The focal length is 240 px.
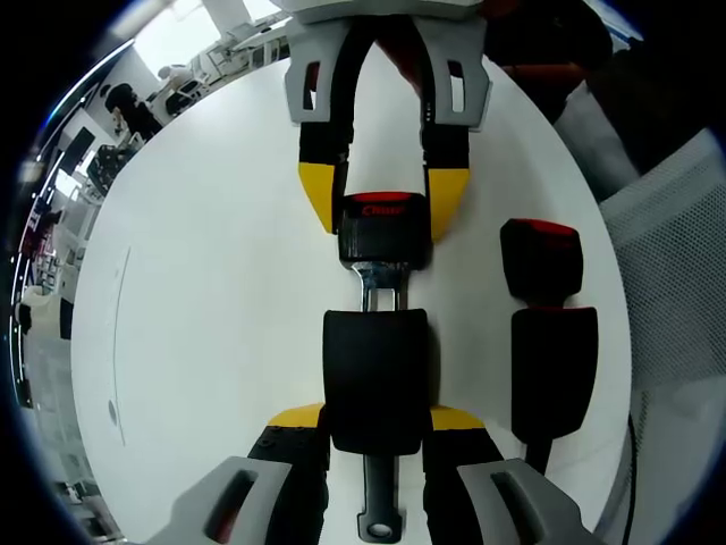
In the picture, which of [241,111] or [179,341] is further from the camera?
[241,111]

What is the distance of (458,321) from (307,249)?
0.357 ft

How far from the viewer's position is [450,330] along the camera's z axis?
133 millimetres

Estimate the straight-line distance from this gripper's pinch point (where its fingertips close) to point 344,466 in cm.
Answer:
5.5

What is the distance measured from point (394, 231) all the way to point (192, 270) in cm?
18.5

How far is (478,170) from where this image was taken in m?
0.159

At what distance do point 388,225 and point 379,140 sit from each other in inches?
4.28

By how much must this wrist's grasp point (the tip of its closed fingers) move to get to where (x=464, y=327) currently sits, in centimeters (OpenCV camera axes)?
(4.9, -3.7, 1.7)

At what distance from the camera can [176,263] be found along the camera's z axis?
18.1 cm

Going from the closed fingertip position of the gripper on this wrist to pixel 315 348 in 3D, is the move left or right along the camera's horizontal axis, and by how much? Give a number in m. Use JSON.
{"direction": "left", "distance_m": 0.039}

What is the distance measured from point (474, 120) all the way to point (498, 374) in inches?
5.39

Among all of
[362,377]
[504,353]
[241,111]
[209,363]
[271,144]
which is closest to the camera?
[362,377]

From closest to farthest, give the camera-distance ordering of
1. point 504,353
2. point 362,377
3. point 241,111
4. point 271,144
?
point 362,377 < point 504,353 < point 271,144 < point 241,111

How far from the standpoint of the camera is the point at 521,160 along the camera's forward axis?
15.7cm

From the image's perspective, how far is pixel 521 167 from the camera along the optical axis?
6.11 inches

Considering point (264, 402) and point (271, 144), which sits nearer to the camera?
point (264, 402)

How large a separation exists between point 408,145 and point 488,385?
18.7 cm

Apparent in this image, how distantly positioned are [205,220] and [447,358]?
0.789 ft

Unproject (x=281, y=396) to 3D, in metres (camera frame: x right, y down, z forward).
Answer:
(-0.060, 0.068, 0.136)

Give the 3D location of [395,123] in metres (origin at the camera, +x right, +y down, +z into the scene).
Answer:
(0.019, -0.156, 0.183)

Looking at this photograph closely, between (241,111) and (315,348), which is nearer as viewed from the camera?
(315,348)

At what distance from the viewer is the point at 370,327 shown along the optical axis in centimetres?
10.8

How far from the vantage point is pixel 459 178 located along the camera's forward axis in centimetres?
10.5

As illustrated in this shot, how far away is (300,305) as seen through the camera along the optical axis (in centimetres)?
15.0

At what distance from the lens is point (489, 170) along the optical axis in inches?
6.19

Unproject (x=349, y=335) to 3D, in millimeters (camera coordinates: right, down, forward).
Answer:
(-11, 20, 107)

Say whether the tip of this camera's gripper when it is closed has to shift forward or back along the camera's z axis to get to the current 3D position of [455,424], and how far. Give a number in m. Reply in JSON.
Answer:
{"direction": "back", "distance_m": 0.036}
